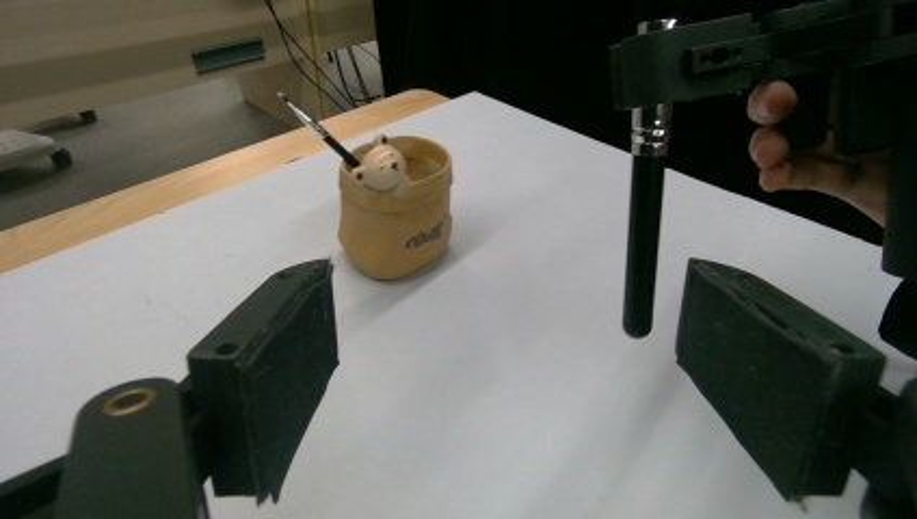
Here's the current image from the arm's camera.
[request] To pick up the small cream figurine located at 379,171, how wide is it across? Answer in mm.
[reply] Just about 30mm.
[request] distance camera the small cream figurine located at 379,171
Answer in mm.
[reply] Roughly 278mm from the viewpoint.
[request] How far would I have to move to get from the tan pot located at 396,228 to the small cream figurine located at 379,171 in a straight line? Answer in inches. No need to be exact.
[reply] Somewhere around 2in.
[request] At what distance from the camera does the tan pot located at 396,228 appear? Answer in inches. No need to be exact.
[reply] The depth is 12in.
